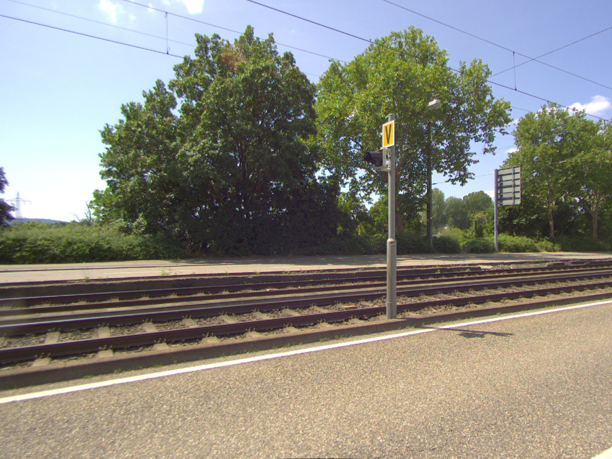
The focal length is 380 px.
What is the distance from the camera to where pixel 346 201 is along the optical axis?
39.0 m

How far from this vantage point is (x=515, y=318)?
22.8 feet

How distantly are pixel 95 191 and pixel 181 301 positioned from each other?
24524mm

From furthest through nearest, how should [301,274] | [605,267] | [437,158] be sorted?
1. [437,158]
2. [605,267]
3. [301,274]

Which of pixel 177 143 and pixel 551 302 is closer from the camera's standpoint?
pixel 551 302

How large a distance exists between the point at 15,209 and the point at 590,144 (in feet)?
171

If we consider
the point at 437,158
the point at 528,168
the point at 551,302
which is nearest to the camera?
the point at 551,302

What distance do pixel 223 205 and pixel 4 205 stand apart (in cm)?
1300

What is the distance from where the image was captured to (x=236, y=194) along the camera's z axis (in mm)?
23043

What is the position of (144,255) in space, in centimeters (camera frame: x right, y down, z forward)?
(-858, 134, 2038)

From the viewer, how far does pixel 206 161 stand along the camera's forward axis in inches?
816

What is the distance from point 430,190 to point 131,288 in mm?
25875

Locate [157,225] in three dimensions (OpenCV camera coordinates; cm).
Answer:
(-896, -21, 2315)

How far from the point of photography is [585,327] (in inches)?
247

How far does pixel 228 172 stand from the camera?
20394mm

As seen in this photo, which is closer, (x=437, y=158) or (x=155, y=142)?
(x=155, y=142)

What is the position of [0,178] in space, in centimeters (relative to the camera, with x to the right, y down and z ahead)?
(-1738, -281, 2229)

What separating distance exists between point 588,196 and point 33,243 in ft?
190

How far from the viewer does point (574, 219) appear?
4619 centimetres

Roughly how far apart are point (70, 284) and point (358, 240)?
67.2ft

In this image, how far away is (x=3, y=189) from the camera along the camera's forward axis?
2164 centimetres

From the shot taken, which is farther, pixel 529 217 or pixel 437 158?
pixel 529 217

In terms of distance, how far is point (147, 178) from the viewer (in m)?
22.5
